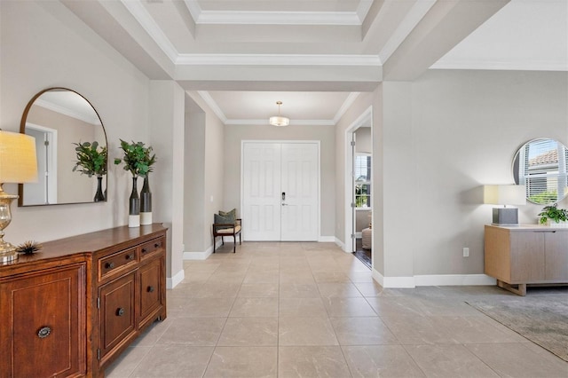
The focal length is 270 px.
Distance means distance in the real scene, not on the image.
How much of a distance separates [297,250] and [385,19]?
165 inches

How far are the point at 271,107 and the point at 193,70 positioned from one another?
2.23 meters

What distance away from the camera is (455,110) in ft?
11.8

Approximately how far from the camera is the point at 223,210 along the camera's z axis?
636cm

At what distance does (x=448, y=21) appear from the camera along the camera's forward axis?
7.38ft

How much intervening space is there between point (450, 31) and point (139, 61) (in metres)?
3.07

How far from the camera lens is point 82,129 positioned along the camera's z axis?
2254 mm

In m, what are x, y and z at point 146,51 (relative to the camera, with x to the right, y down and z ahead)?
(-1.38, -1.39, 2.73)

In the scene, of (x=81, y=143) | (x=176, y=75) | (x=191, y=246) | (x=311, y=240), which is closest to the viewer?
(x=81, y=143)

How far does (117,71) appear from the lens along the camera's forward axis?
2.78 m

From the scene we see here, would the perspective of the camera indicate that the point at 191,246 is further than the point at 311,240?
No

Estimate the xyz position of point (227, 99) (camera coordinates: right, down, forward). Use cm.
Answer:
(-104, -165, 502)

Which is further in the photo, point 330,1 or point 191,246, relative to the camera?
point 191,246

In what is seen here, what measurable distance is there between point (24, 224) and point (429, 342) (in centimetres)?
307

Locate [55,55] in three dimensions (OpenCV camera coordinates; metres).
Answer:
(-1.70, -1.00, 2.02)

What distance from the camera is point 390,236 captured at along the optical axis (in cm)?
347

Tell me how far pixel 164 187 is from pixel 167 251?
2.61 feet

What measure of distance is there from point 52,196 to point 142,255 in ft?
2.47

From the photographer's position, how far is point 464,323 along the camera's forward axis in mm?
2523

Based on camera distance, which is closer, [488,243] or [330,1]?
[330,1]

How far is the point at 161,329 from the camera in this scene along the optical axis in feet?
7.85

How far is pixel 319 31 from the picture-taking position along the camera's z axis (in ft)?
9.91

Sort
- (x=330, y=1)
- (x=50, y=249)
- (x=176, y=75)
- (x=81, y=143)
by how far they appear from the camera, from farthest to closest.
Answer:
(x=176, y=75) > (x=330, y=1) > (x=81, y=143) > (x=50, y=249)
